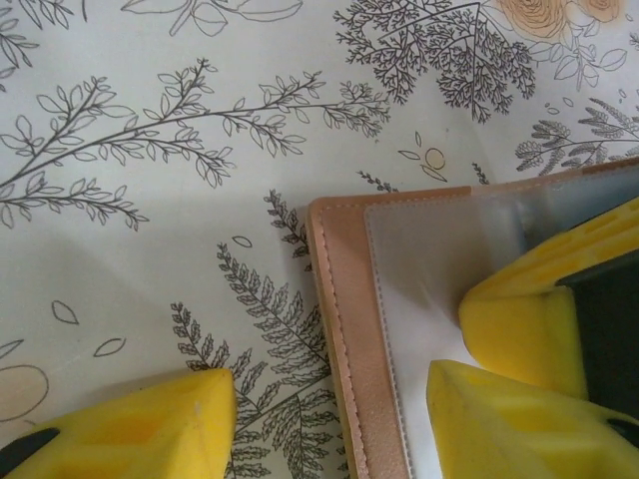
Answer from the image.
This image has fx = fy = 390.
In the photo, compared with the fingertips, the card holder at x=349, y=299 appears higher.
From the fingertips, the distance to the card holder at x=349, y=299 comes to 2.2 cm.
